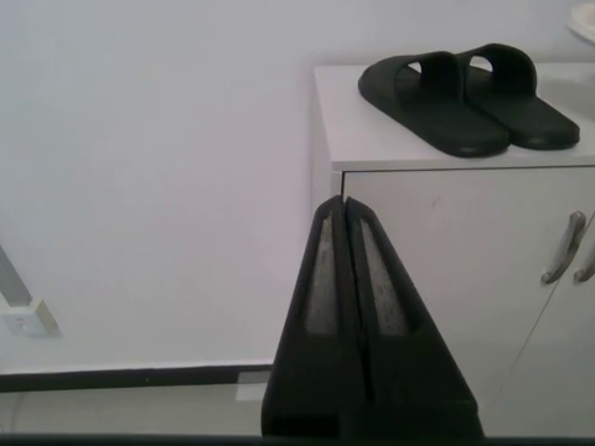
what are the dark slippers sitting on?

on top of the white cabinet

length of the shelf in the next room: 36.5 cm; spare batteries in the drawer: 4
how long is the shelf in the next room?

36.5 cm

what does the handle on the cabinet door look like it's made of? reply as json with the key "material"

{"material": "metal"}

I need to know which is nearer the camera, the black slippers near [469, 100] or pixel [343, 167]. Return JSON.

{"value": "pixel [343, 167]"}

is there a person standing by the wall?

no, nobody's there

